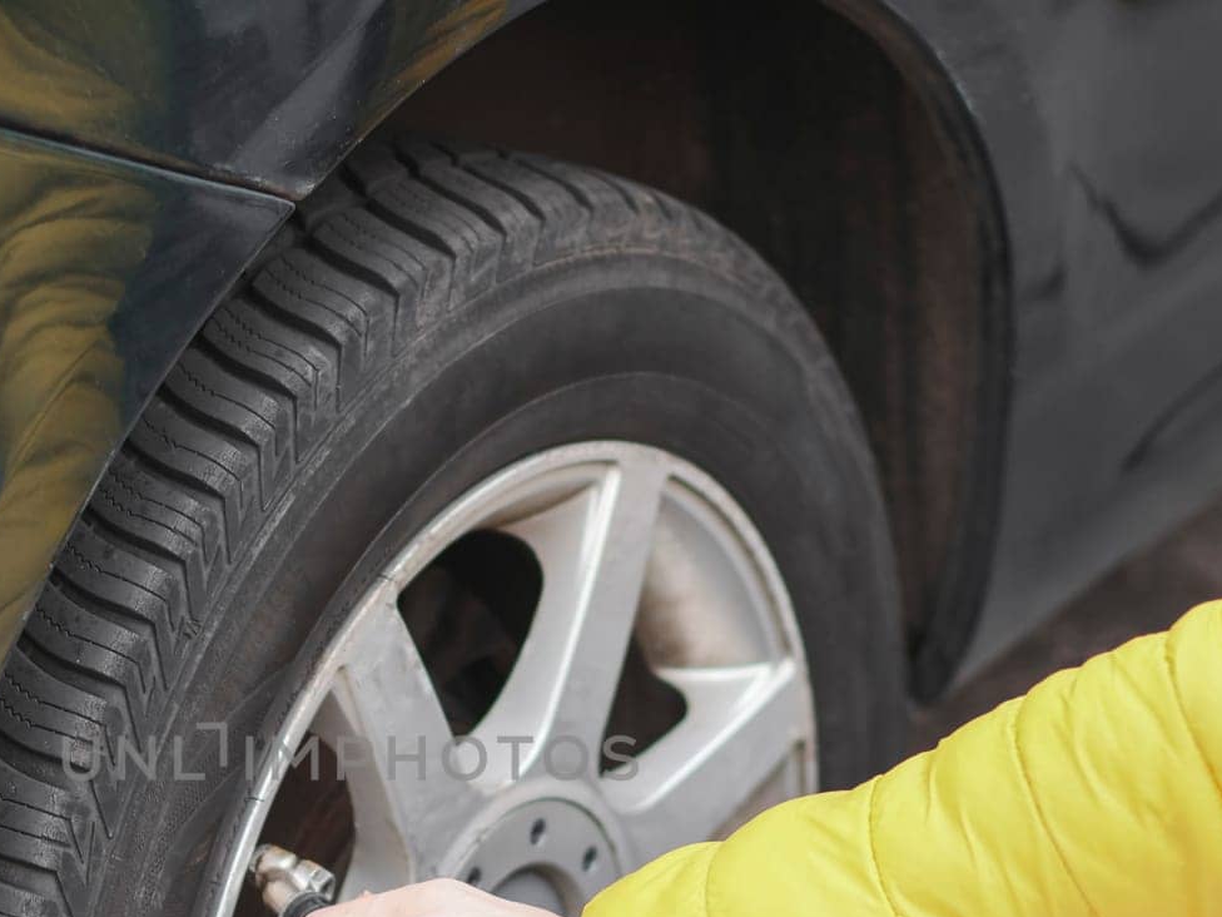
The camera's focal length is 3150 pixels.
I'd like the distance from the camera to the wheel hub at (542, 856). (Unit: metres) Number only. -> 1.28
